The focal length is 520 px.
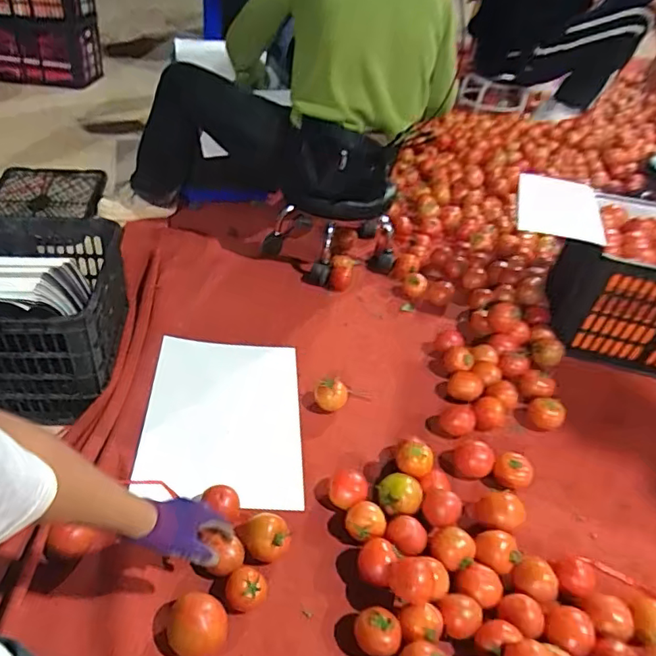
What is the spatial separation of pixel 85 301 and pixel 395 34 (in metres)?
0.961

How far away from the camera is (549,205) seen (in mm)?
1265

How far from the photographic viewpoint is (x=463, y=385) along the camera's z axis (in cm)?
111.3

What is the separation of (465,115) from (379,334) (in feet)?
5.375

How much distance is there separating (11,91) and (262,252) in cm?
165.3

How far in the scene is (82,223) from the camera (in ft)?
3.397

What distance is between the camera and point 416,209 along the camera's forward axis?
1766mm

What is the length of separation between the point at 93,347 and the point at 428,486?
60.8 cm

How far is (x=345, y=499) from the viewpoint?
0.863 metres

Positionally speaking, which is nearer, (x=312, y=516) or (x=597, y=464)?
(x=312, y=516)

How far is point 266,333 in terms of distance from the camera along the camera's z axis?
126.8cm

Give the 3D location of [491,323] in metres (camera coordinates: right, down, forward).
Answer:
(0.372, -0.003, 1.282)

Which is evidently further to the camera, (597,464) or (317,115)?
(317,115)

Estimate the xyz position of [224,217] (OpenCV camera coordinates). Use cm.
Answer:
(-32.1, -33.0, 159.3)

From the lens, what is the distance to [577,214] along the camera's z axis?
4.020 ft

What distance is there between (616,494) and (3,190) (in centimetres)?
178.0

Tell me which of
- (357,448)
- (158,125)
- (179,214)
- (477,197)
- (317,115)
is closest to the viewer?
(357,448)

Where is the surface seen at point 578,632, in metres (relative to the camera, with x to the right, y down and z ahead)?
(0.339, 0.421, 0.726)

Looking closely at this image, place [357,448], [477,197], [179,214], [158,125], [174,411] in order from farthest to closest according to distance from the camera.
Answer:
1. [477,197]
2. [179,214]
3. [158,125]
4. [174,411]
5. [357,448]

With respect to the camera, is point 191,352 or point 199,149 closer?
point 191,352

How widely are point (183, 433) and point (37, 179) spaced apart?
3.474 ft

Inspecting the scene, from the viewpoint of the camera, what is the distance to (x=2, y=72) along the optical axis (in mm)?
2305

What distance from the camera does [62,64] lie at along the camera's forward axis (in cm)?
228.8
